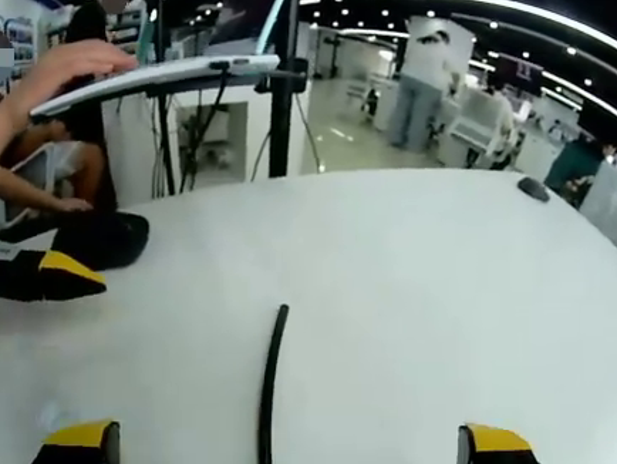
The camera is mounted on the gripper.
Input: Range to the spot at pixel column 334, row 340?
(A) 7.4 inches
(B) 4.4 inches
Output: A
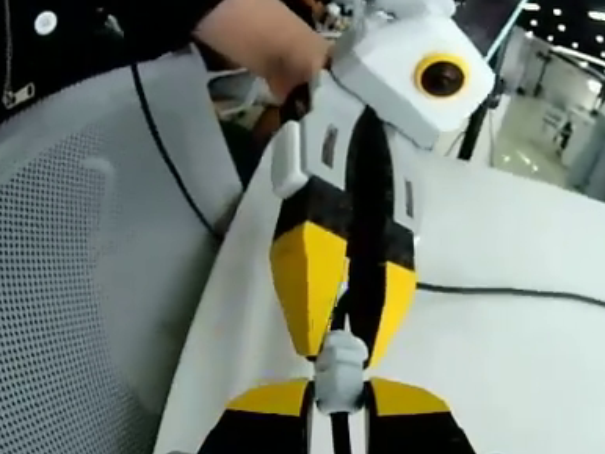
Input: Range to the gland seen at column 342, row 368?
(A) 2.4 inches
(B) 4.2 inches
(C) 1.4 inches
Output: B
